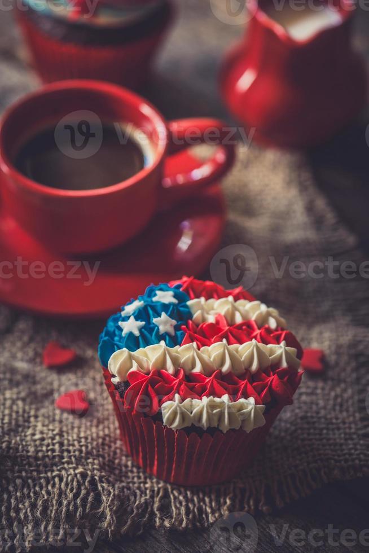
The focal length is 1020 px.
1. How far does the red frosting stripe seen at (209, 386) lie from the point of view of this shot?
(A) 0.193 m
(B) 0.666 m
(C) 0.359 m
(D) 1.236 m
(C)
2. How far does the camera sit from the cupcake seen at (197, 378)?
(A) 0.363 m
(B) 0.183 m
(A)
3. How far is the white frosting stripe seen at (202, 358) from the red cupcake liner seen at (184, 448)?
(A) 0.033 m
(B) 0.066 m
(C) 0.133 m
(A)
